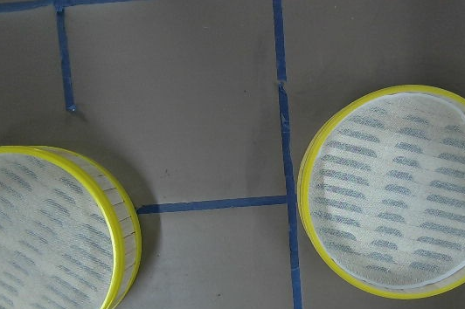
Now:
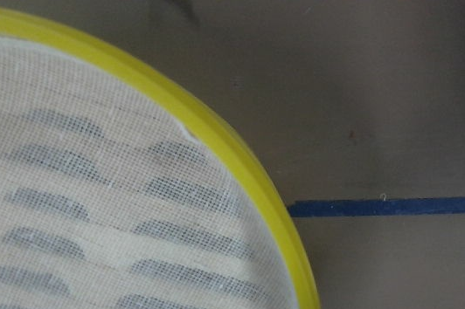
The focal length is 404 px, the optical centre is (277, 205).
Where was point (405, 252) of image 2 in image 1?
[200, 229]
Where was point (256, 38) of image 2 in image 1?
[115, 129]
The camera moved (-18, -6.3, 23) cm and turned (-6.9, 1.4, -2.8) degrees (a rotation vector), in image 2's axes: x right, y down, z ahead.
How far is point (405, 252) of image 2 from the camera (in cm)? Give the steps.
Match in image 1: (200, 229)
Lens distortion: small
Without the rotation = (200, 229) rotated by (6.9, -1.4, 2.8) degrees = (190, 176)
Disparity in x = 190 − 405 = -215 px
Pixels from centre = 190 − 277 = -87 px
Depth = (focal length × move right − pixels from centre × move ahead) / disparity = (404 × (-18) − (-87) × 23) / (-215) = (-7272 − (-2001)) / (-215) = -5271 / (-215) = 24.5 cm
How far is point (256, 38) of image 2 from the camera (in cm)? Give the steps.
Match in image 1: (115, 129)
Lens distortion: small
Without the rotation = (115, 129) rotated by (6.9, -1.4, 2.8) degrees = (103, 68)
Disparity in x = 103 − 256 = -153 px
Pixels from centre = 103 − 277 = -174 px
Depth = (focal length × move right − pixels from centre × move ahead) / disparity = (404 × (-18) − (-174) × 23) / (-153) = (-7272 − (-4002)) / (-153) = -3270 / (-153) = 21.4 cm
